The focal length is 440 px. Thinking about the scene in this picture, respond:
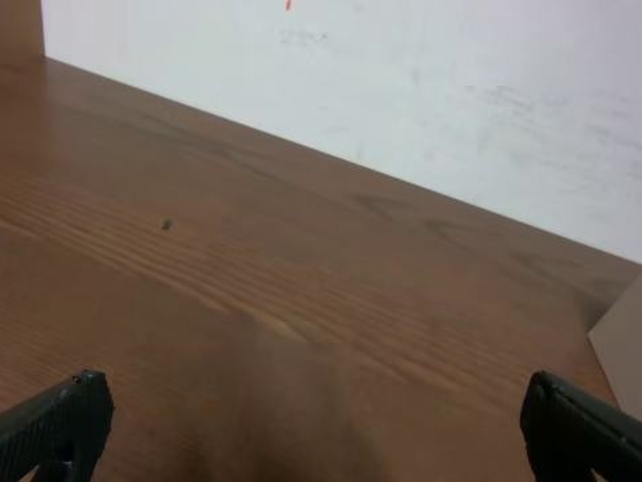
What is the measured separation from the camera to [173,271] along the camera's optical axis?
34.6cm

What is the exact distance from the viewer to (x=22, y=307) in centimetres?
28.0

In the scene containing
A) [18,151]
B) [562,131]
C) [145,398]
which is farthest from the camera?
[562,131]

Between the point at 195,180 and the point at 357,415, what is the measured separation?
0.31m

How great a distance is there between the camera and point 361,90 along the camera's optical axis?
1.888 ft

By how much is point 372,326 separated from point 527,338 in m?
0.15

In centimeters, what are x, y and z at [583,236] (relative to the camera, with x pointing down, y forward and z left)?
(-0.6, 59.6, -35.7)

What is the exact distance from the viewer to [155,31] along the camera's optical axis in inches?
23.93

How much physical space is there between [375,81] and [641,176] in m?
0.35

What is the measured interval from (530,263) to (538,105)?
0.629ft

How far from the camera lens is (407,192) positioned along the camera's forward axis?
589 millimetres

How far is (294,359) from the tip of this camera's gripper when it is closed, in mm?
219

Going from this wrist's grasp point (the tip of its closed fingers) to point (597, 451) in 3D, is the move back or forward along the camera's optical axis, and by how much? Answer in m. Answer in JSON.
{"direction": "back", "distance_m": 0.027}

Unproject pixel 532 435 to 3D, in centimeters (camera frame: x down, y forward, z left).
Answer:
(3.9, 8.8, -4.3)

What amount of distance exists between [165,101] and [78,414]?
2.059 ft

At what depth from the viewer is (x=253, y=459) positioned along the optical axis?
0.790 feet

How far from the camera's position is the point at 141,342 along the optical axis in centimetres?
28.3

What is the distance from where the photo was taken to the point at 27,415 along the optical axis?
72 mm

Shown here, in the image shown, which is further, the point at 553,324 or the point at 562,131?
the point at 562,131

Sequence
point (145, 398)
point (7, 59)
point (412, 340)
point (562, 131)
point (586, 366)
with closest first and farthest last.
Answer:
point (145, 398) → point (412, 340) → point (586, 366) → point (562, 131) → point (7, 59)

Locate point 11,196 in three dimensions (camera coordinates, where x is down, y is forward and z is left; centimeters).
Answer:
(-3.9, 36.8, 27.0)

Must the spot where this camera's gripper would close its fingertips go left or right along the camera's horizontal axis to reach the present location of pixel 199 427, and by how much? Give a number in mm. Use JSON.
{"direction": "left", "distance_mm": 66}

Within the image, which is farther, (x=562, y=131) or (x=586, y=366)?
(x=562, y=131)

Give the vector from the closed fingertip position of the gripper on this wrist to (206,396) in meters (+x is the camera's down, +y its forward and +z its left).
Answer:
(0.062, 0.170, 0.067)

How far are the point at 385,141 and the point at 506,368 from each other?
1.144 feet

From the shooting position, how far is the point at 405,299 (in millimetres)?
398
